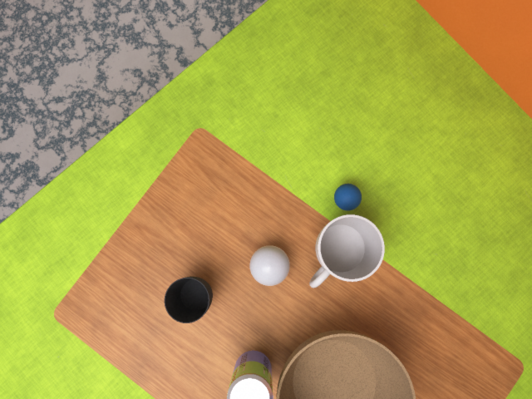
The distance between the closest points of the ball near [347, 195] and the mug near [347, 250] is 1.5 cm.
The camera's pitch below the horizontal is 84°.
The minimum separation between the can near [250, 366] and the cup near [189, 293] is 7.9 cm.
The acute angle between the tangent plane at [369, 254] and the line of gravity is 5°.
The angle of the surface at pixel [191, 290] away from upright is 90°.
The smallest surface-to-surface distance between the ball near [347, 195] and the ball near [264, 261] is 10.3 cm.
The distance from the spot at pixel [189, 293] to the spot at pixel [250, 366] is 15.2 cm.
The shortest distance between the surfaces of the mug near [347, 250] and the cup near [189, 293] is 13.4 cm.
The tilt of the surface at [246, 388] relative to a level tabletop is 0°.
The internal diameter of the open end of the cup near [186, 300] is 5.6 cm.
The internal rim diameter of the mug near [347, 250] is 8.1 cm.
